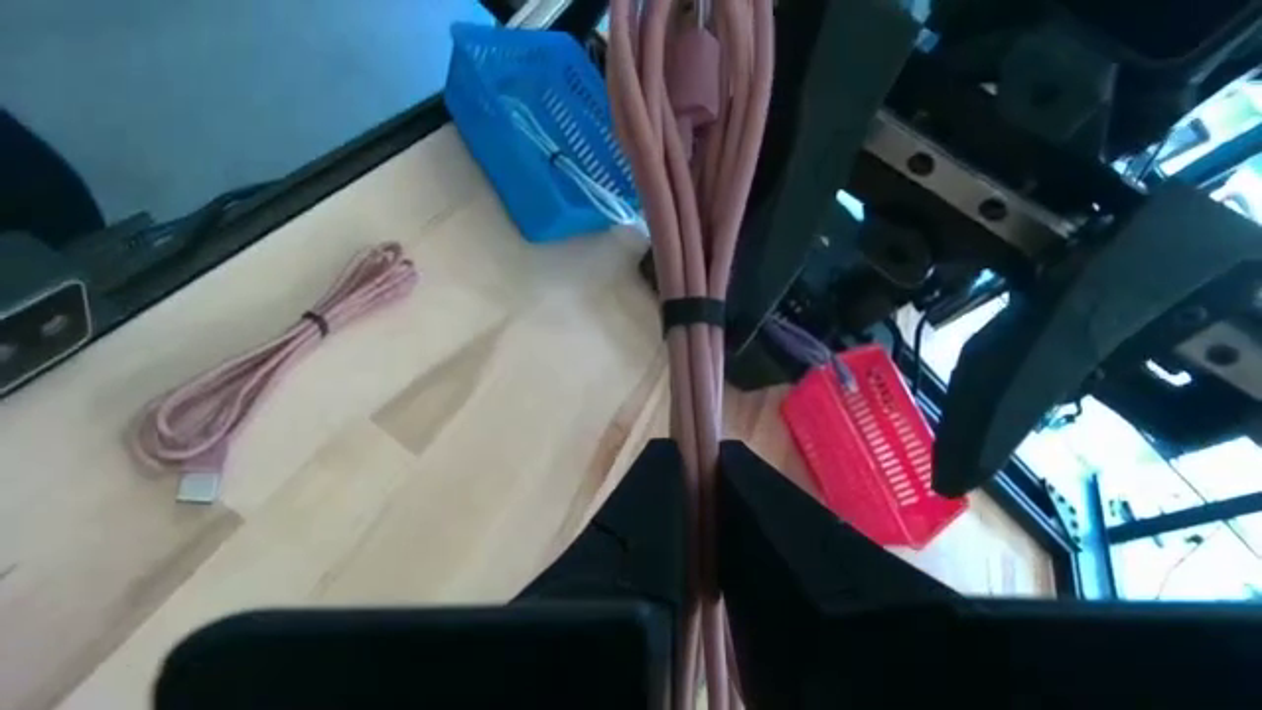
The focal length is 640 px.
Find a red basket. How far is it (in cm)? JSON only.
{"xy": [892, 513], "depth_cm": 46.3}
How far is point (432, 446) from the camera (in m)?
0.334
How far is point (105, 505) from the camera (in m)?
0.244
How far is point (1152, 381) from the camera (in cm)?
16.8
